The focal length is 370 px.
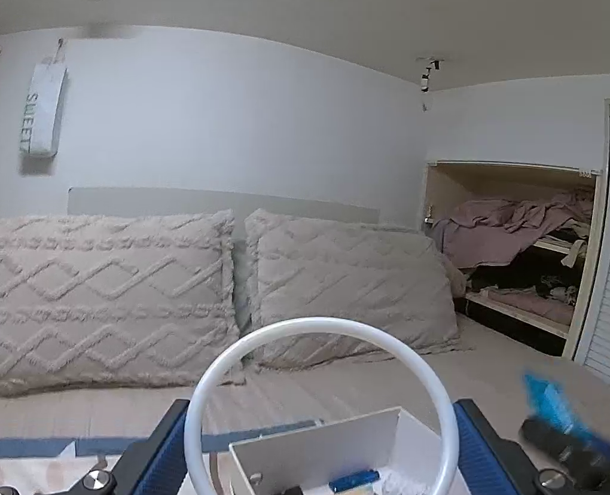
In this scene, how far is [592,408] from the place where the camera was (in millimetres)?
630

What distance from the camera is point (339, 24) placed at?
1.019 metres

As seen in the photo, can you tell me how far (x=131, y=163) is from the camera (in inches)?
42.20

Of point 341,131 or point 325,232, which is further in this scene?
point 341,131

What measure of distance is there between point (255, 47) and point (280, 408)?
115.2 cm

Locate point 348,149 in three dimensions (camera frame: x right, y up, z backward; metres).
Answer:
(0.163, 0.382, -1.385)

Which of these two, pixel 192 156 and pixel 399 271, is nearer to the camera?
pixel 399 271

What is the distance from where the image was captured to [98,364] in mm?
645

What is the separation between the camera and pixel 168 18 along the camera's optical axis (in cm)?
97.4

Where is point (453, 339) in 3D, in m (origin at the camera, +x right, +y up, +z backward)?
(0.458, -0.273, -1.043)

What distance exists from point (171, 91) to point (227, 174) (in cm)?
35.1

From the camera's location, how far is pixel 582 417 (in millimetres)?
599

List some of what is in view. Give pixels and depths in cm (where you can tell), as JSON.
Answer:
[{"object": "white sorting box", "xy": [324, 434], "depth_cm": 43.7}, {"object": "white plastic ring", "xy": [227, 369]}, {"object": "blue packet", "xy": [551, 401], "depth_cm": 17.2}, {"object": "closet", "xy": [522, 254]}]

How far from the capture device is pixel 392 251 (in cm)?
106.6

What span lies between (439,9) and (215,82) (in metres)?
0.737

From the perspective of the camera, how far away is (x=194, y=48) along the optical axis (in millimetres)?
1079

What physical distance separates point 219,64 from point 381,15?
54.8cm

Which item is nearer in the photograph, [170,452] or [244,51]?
[170,452]
